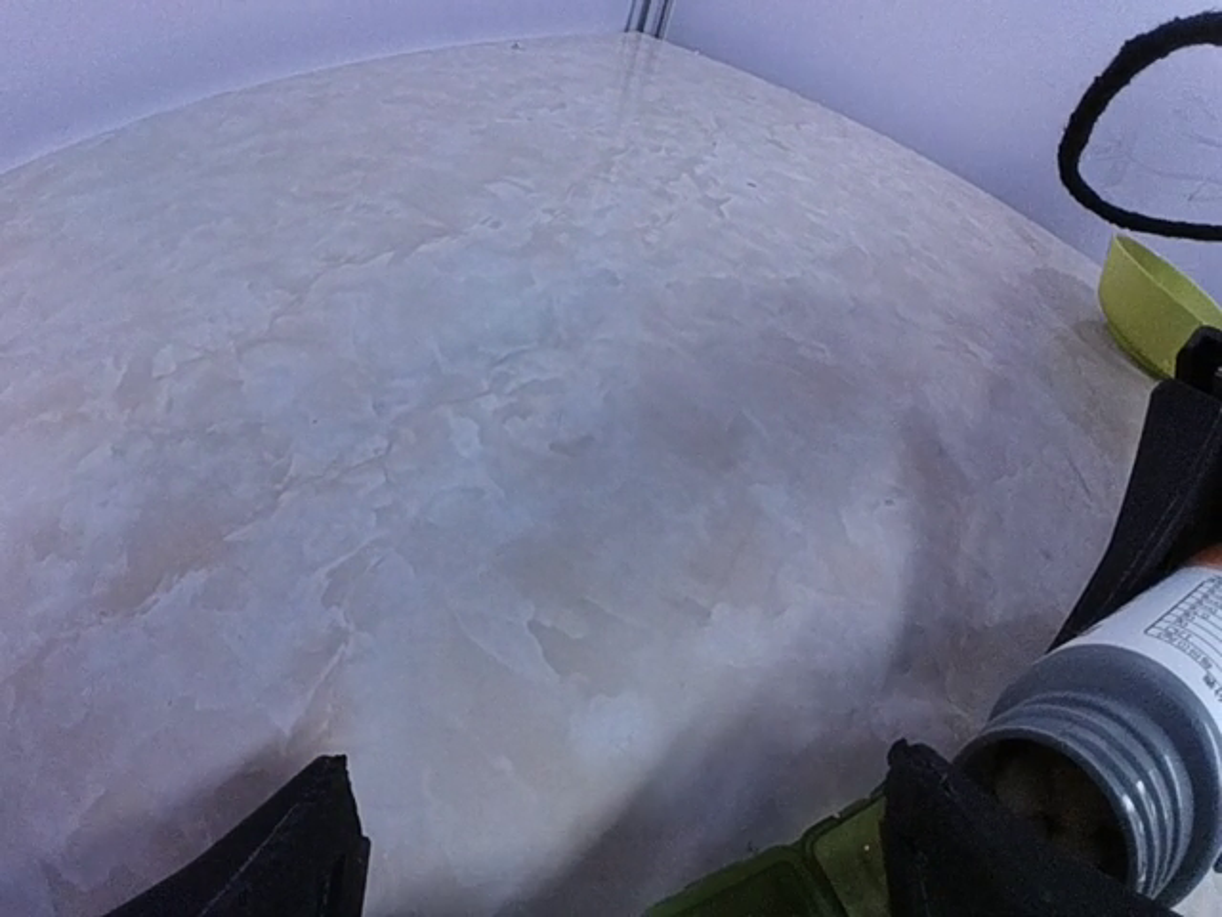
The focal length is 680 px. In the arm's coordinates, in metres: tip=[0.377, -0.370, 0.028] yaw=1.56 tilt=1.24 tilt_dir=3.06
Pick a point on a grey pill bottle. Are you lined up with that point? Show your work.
Grey pill bottle: pixel (1127, 698)
Where the gripper would land if it went straight down: (595, 824)
Error right in the image ≈ 0.067 m
Error up in the image ≈ -0.003 m
Image right, in the arm's axes = (cos(yaw), sin(yaw)) = (cos(1.56), sin(1.56)) = (0.011, 1.000)
Image up, in the arm's axes = (-sin(yaw), cos(yaw)) = (-1.000, 0.011)
Move = error right × image right + error up × image up = 0.067 × (0.011, 1.000) + (-0.003) × (-1.000, 0.011) = (0.004, 0.067) m
Target = tip + move = (0.377, -0.370) + (0.004, 0.067) = (0.381, -0.303) m
Length of the move = √(0.004² + 0.067²) = 0.067 m
Lined up (within 0.02 m)? 0.067 ≥ 0.02, so no
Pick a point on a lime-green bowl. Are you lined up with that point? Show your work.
Lime-green bowl: pixel (1156, 306)
Where the gripper would land if it went straight down: (595, 824)
Error right in the image ≈ 0.306 m
Error up in the image ≈ 0.229 m
Image right, in the arm's axes = (cos(yaw), sin(yaw)) = (cos(1.56), sin(1.56)) = (0.011, 1.000)
Image up, in the arm's axes = (-sin(yaw), cos(yaw)) = (-1.000, 0.011)
Move = error right × image right + error up × image up = 0.306 × (0.011, 1.000) + 0.229 × (-1.000, 0.011) = (-0.226, 0.309) m
Target = tip + move = (0.377, -0.370) + (-0.226, 0.309) = (0.151, -0.061) m
Length of the move = √((-0.226)² + 0.309²) = 0.383 m
Lined up (within 0.02 m)? 0.383 ≥ 0.02, so no
